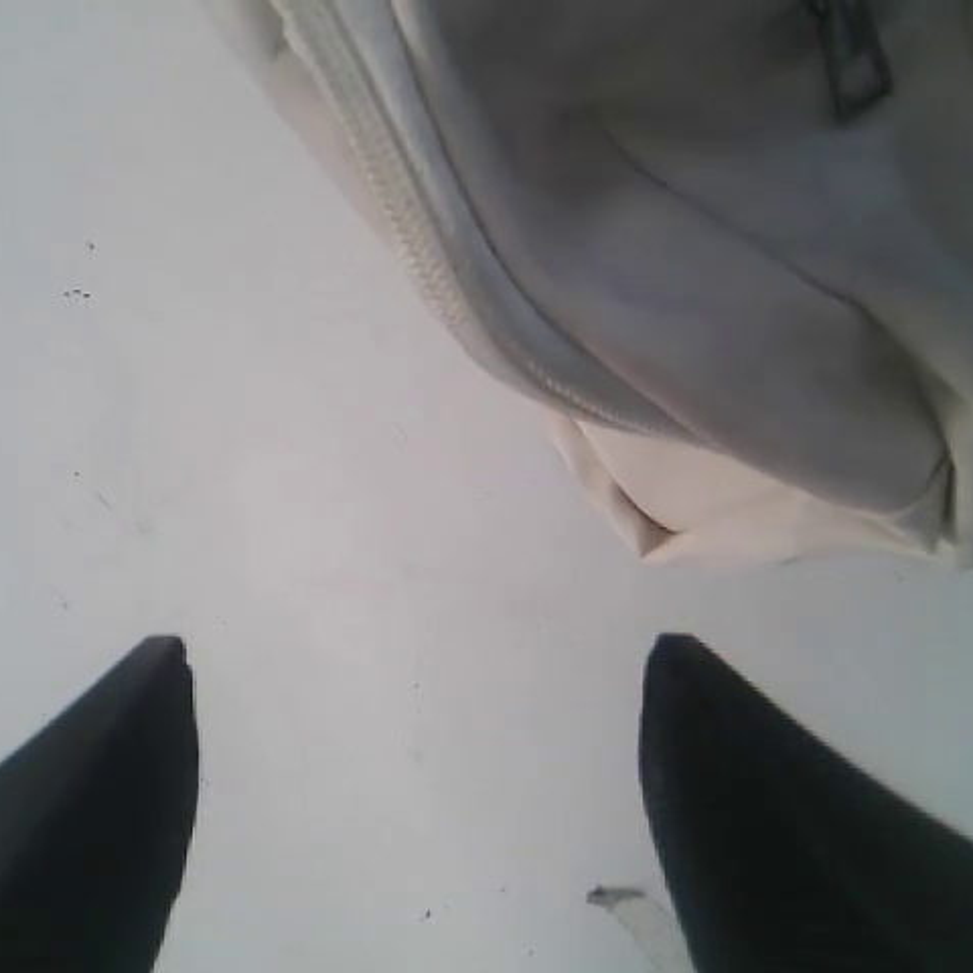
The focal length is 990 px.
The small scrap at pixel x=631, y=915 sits 19.2 centimeters from the gripper's fingertips.
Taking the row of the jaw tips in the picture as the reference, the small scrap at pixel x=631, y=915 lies below it.
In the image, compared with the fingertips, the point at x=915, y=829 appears lower.
